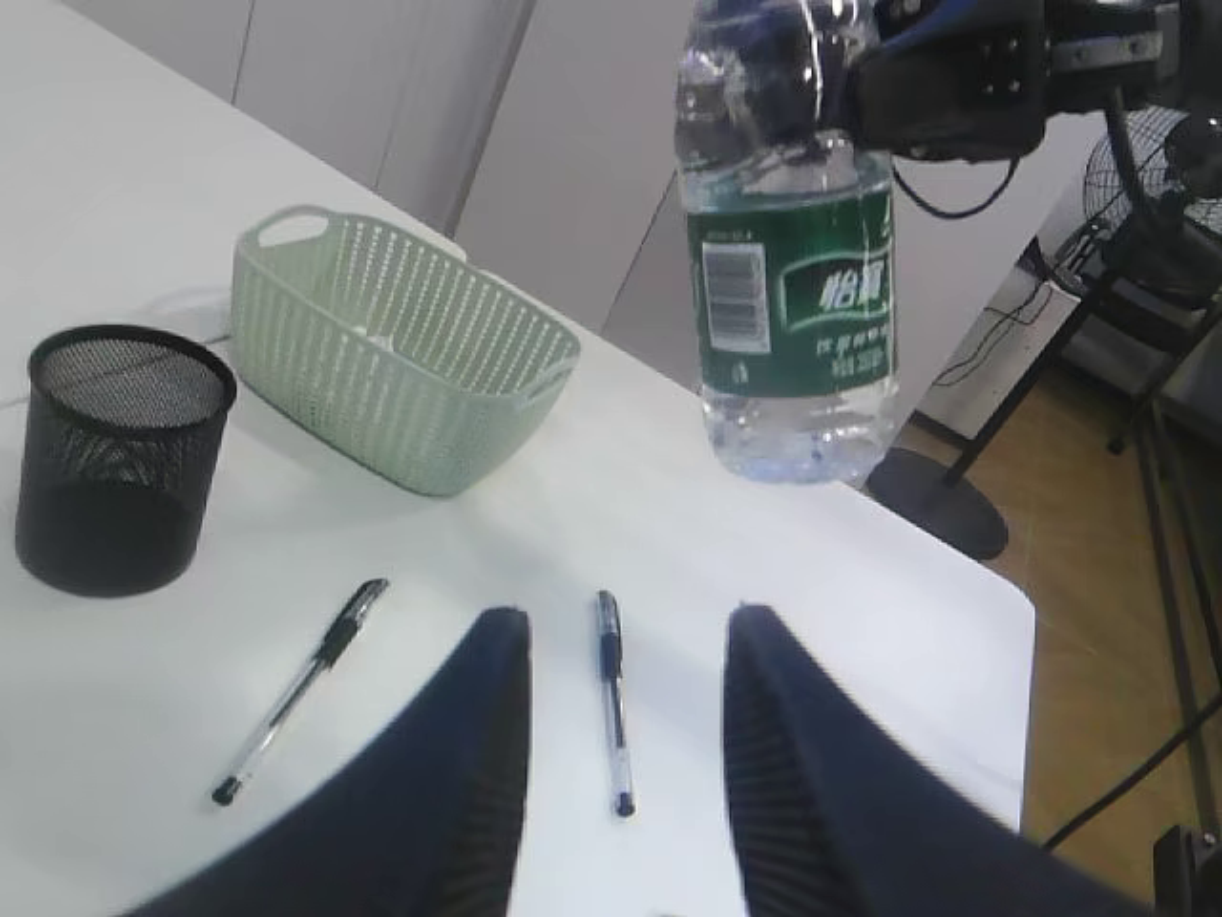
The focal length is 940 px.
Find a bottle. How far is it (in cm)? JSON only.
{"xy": [787, 205], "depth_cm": 25.4}
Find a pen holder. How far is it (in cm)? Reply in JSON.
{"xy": [128, 402], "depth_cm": 44.0}
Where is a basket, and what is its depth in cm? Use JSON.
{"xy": [367, 295], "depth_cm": 69.1}
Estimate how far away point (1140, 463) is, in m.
3.498
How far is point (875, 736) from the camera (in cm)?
8.6
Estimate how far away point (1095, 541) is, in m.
2.785
